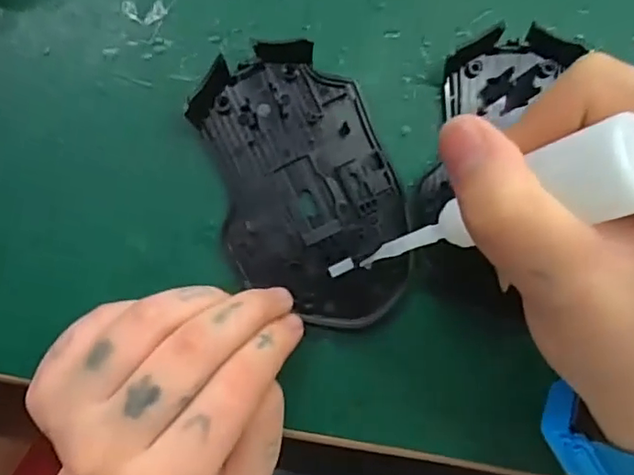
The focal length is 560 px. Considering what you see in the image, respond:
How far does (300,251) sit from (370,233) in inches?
1.15

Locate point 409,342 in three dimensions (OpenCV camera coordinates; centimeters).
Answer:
(3.9, 4.4, 23.5)

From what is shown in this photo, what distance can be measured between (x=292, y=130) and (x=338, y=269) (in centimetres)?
6.0

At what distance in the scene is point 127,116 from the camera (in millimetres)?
227

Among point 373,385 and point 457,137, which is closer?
point 457,137

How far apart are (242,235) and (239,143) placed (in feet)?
0.12

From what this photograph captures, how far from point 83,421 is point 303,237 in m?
0.10

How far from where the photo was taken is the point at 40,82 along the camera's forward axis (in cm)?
22.6

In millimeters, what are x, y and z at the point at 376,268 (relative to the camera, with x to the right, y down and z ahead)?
(24, 13, 229)

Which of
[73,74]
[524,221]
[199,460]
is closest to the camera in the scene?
[524,221]

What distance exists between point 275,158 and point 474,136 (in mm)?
103

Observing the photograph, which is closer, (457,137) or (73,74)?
(457,137)

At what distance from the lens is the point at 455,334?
9.22 inches

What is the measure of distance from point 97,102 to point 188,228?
0.210 ft

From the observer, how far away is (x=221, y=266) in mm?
227

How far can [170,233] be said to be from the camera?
227 millimetres

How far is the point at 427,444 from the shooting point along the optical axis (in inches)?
9.11

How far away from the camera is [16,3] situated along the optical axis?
0.23 m

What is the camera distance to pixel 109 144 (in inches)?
8.95

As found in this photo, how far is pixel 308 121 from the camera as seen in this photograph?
0.23 m

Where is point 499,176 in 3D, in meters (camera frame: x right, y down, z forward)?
(0.044, -0.015, 0.138)

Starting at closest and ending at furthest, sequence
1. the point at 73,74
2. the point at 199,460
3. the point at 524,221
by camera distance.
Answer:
the point at 524,221
the point at 199,460
the point at 73,74

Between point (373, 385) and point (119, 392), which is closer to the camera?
point (119, 392)
